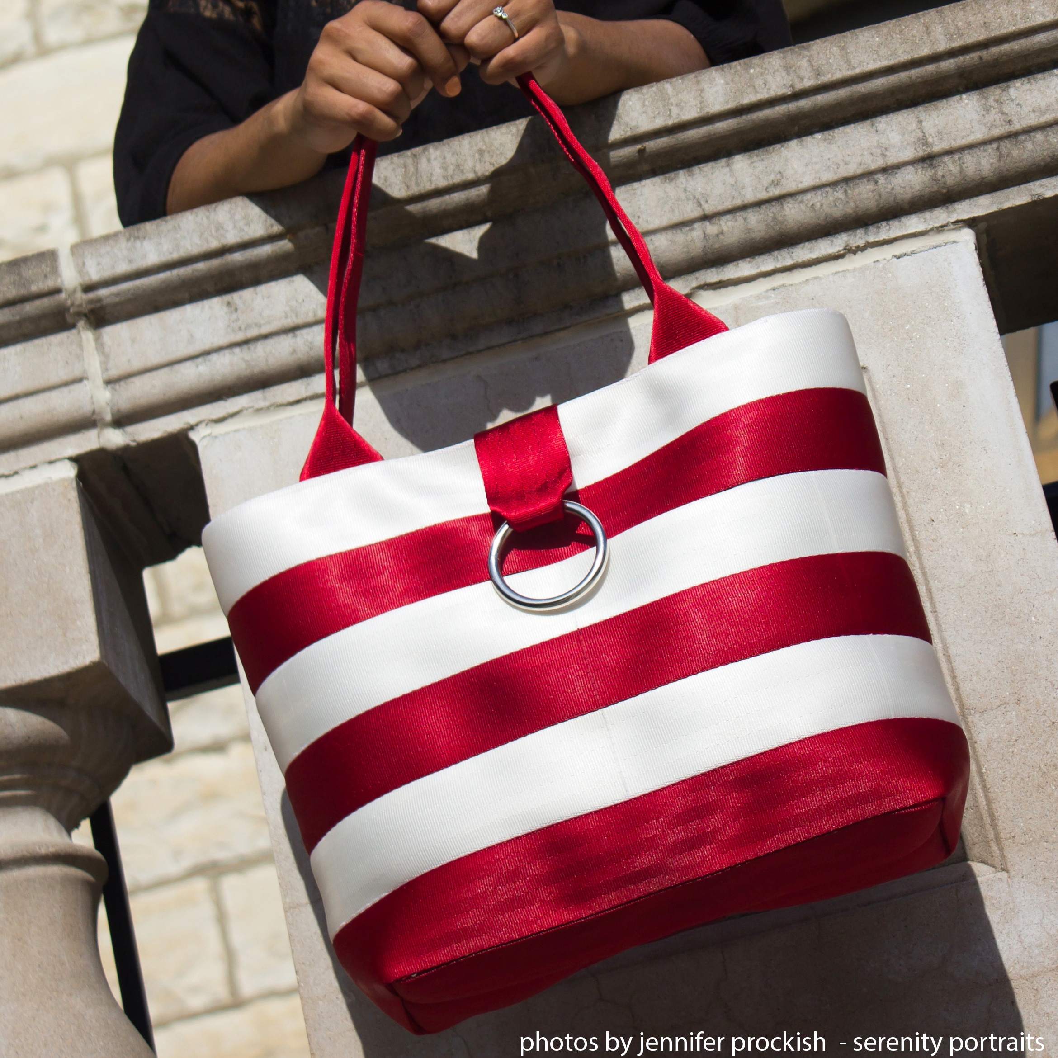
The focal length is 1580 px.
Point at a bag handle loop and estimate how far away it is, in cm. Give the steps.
Location: (349, 273)
Edges: (324, 343), (635, 225)
Apparent size = √((635 - 324)² + (343 - 225)²) = 333 px
True size ≈ 19.2 cm
Depth = focal length × true size / apparent size = 1580 × 19.2 / 333 = 91.1 cm
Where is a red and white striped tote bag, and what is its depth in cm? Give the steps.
Location: (603, 686)
Edges: (292, 804), (892, 500)
Apparent size = √((892 - 292)² + (804 - 500)²) = 673 px
True size ≈ 34.9 cm
Depth = focal length × true size / apparent size = 1580 × 34.9 / 673 = 81.9 cm
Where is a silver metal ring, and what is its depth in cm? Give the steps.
Location: (565, 595)
Edges: (494, 585), (607, 543)
Apparent size = √((607 - 494)² + (585 - 543)²) = 121 px
True size ≈ 6.3 cm
Depth = focal length × true size / apparent size = 1580 × 6.3 / 121 = 82.3 cm
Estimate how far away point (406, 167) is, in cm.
104.6
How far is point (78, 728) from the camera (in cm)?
107.3
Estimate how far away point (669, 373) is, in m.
0.85
